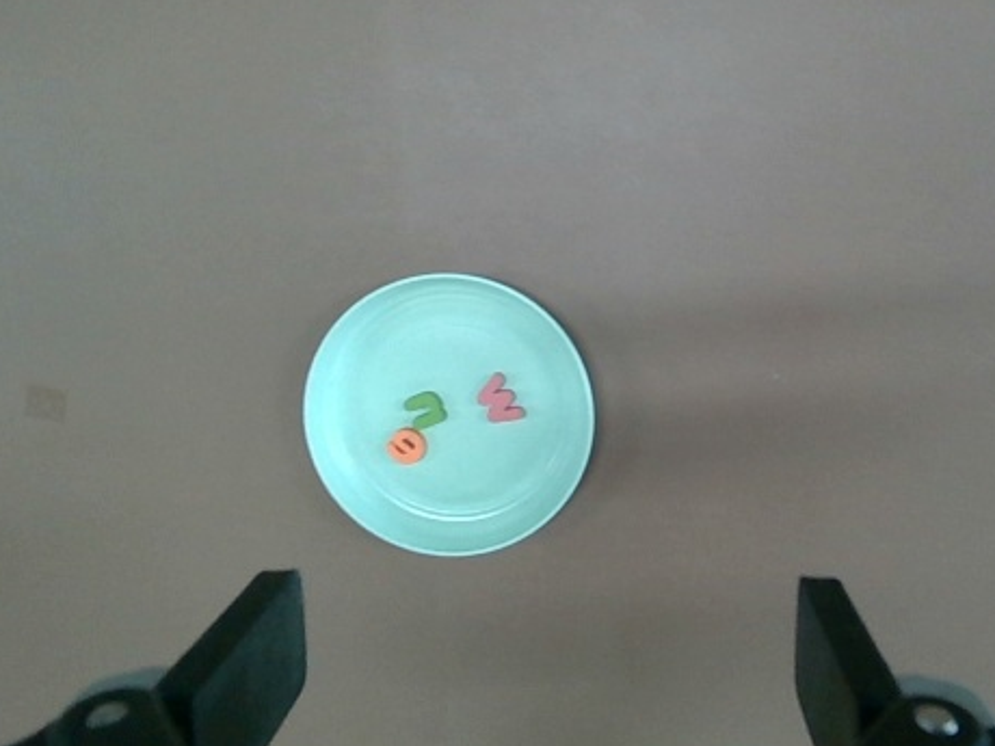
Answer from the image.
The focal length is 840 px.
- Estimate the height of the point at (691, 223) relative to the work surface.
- 0.000 m
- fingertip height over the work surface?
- 0.421 m
